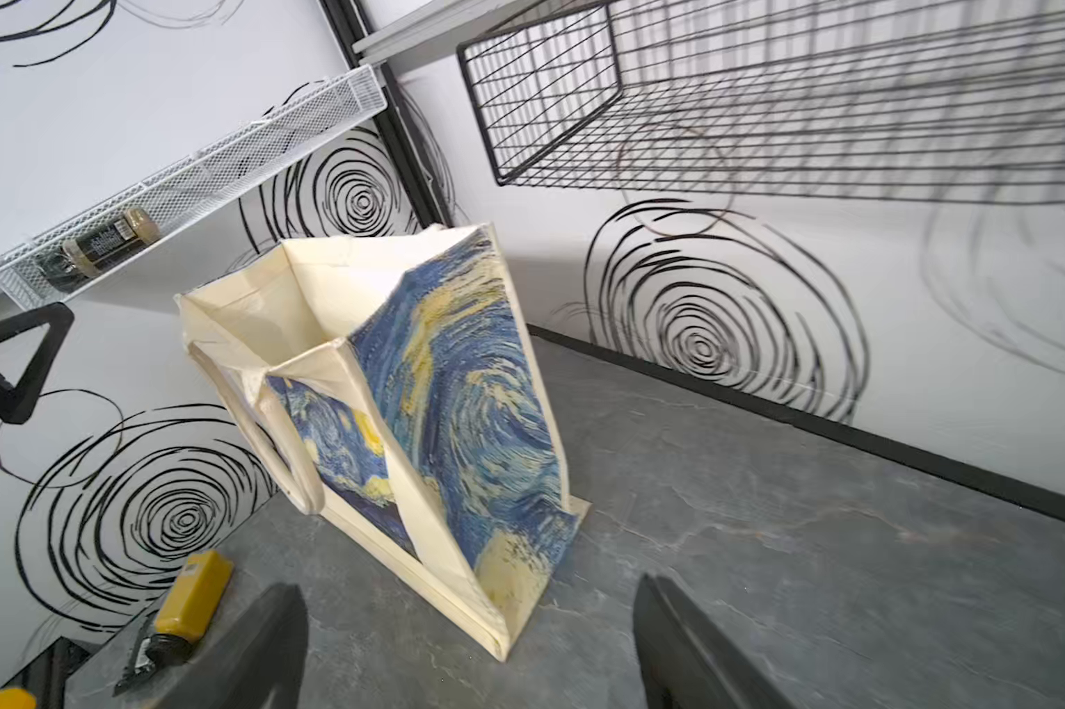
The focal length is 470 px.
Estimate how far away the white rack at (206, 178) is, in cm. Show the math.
Real size ≈ 6.3 cm
Edges: (176, 163), (204, 215)
Apparent size = √((204 - 176)² + (215 - 163)²) = 59 px
Distance = focal length · real size / apparent size = 470 · 6.3 / 59 = 50.2 cm
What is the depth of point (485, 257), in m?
0.327
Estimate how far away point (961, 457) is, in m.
0.391
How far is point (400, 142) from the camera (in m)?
0.724
